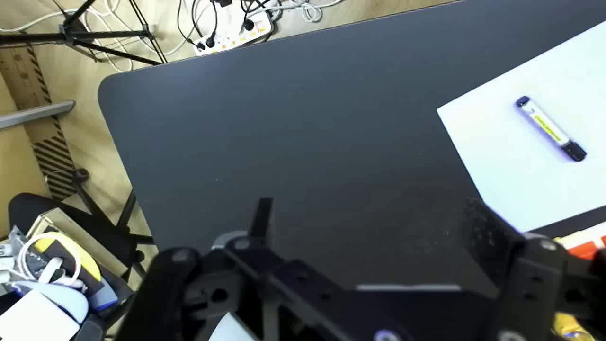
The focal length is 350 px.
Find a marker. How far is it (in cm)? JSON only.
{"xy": [569, 146], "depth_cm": 49.8}
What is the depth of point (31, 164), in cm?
184.4
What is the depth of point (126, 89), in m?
0.644
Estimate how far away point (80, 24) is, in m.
1.513
